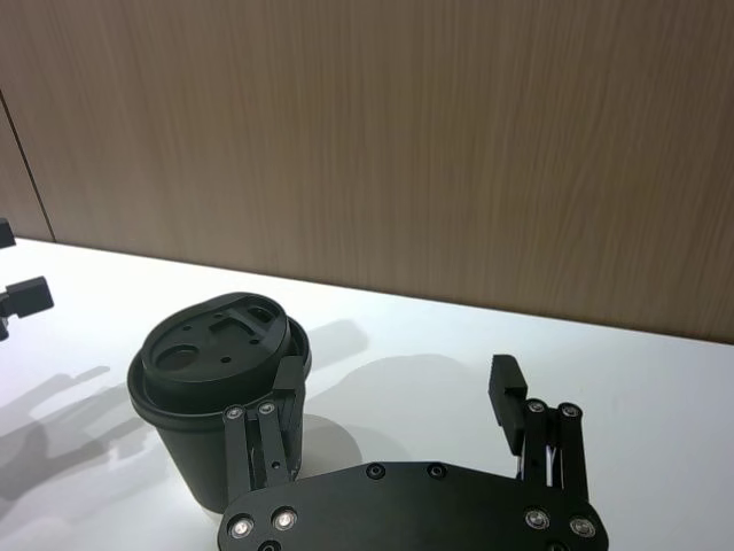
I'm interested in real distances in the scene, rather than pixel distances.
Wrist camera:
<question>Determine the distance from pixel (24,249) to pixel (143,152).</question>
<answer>0.249 metres</answer>
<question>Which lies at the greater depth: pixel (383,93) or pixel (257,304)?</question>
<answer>Pixel (383,93)</answer>
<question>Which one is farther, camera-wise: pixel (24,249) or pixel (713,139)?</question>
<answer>Pixel (24,249)</answer>
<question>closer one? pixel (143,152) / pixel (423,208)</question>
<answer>Pixel (423,208)</answer>
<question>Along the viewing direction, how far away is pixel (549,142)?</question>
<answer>0.347 metres</answer>
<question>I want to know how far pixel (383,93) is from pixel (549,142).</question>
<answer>0.138 metres</answer>
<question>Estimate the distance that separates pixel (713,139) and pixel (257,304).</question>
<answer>0.328 metres</answer>
